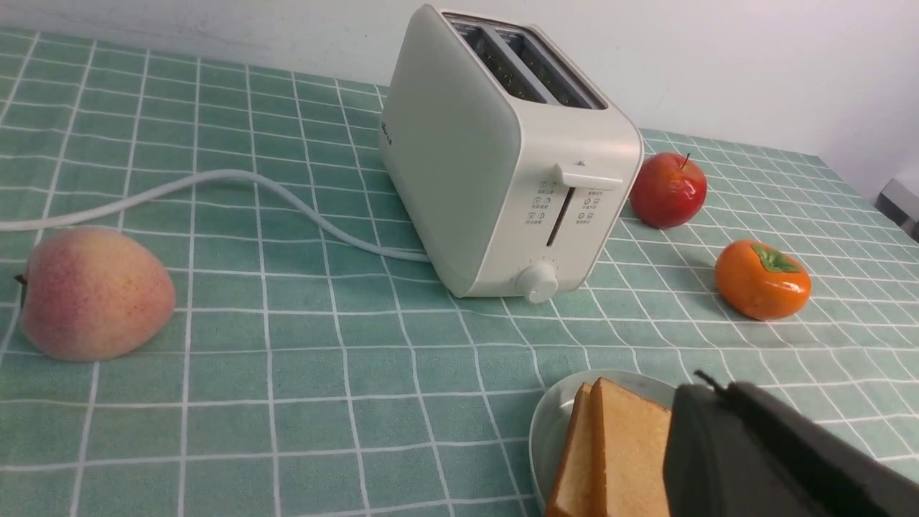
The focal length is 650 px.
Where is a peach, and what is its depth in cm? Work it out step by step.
Position in the image: (97, 282)
Endpoints: (91, 227), (102, 359)
Size in the image = √((102 − 91)² + (359 − 227)²) = 132 px
Physical size ≈ 7.3 cm
Distance from the camera = focal length × physical size ÷ size in the image = 650 × 7.3 ÷ 132 = 35.9 cm
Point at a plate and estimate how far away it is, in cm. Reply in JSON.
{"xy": [556, 403], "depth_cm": 46.0}
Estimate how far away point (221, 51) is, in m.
0.709
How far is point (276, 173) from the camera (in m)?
0.580
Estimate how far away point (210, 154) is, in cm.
57.0
